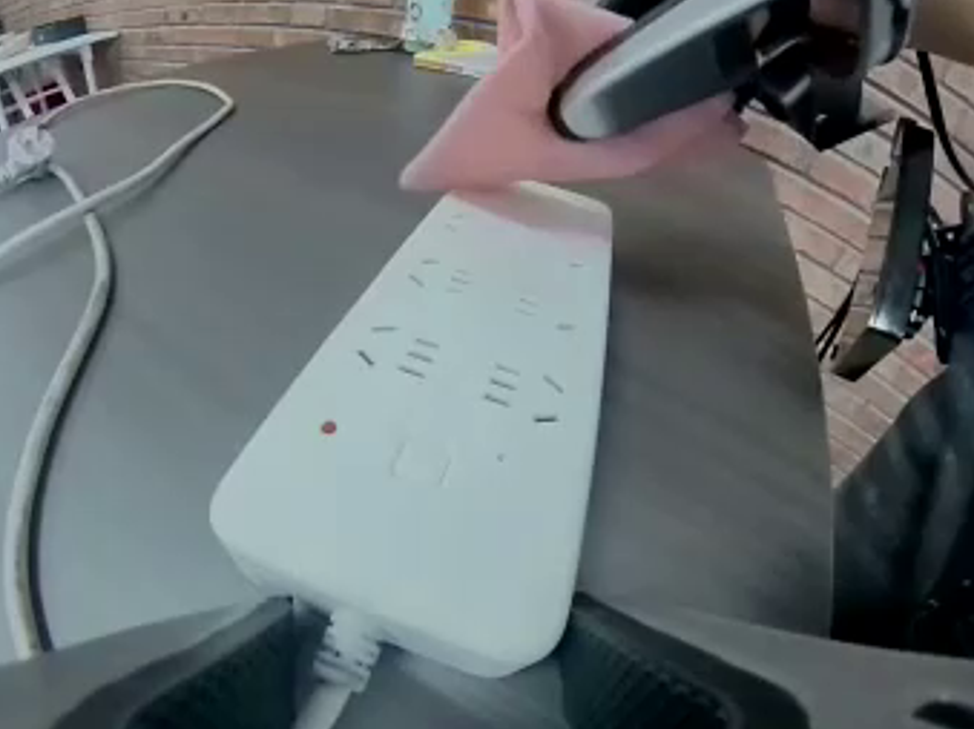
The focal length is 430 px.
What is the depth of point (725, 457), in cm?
15.2
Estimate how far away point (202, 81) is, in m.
0.45
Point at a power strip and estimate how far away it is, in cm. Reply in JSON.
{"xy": [435, 394], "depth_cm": 12.1}
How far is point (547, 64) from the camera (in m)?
0.13
